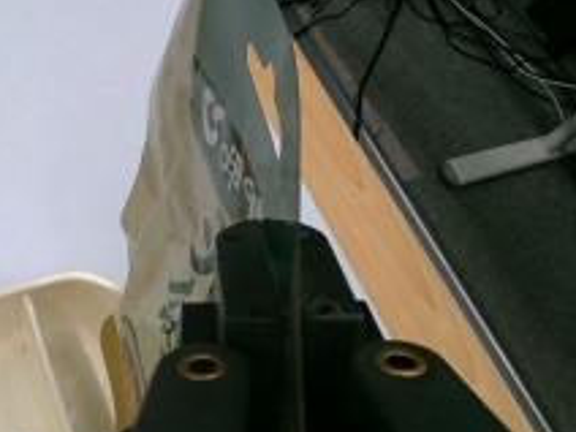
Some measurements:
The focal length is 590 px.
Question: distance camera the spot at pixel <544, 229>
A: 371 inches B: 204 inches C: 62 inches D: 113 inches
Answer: C: 62 inches

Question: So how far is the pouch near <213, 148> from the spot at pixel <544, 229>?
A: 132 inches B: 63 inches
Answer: B: 63 inches

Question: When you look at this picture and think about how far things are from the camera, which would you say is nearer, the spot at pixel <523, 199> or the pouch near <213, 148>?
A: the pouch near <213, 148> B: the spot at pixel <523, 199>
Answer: A: the pouch near <213, 148>

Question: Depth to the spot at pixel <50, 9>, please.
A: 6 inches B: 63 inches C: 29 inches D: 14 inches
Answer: D: 14 inches

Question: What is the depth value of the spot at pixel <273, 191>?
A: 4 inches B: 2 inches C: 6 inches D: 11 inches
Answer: A: 4 inches

